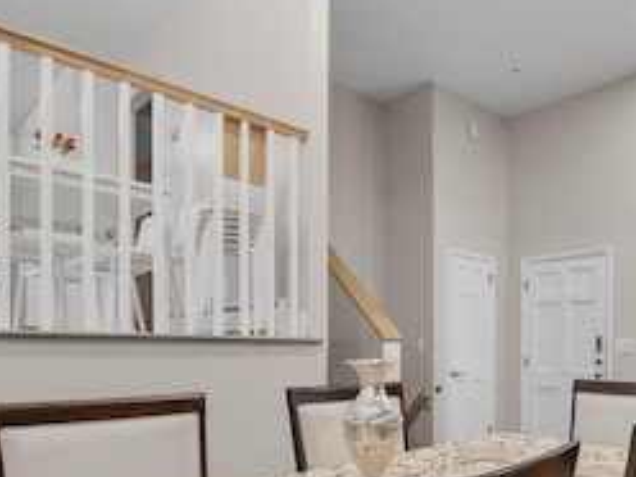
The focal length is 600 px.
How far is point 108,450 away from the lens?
1649 millimetres

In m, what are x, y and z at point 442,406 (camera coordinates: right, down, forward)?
(1.08, 1.46, 5.03)

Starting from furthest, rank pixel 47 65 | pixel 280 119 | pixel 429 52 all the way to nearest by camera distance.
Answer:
pixel 429 52
pixel 280 119
pixel 47 65

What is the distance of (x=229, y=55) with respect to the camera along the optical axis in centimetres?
418

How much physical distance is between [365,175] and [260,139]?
2.54 meters

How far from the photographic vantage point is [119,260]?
102 inches

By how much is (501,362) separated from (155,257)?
153 inches

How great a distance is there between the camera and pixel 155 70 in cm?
540

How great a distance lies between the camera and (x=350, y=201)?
5689mm

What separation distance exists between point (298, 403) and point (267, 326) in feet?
2.78

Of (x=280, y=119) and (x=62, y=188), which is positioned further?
(x=280, y=119)

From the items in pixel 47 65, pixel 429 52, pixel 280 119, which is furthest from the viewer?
pixel 429 52

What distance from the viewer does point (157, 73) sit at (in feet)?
17.6

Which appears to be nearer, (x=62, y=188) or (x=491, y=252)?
(x=62, y=188)

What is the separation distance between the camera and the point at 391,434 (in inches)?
50.3

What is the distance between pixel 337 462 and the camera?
1990mm

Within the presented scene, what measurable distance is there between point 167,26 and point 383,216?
2160 millimetres

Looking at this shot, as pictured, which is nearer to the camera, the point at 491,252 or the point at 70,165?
the point at 70,165

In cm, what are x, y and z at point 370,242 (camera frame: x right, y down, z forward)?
(54, 6, 577)

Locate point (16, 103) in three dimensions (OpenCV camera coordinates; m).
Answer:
(-2.56, -1.11, 6.80)

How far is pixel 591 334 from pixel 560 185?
142 cm

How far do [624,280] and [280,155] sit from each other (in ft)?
10.2

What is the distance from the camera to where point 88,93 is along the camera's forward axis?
2724 millimetres
